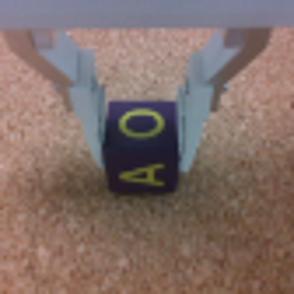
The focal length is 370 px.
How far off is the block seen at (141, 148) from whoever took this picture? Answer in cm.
16.8 centimetres.
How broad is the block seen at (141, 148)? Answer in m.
0.032 metres.
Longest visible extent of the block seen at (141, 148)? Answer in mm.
46 millimetres.
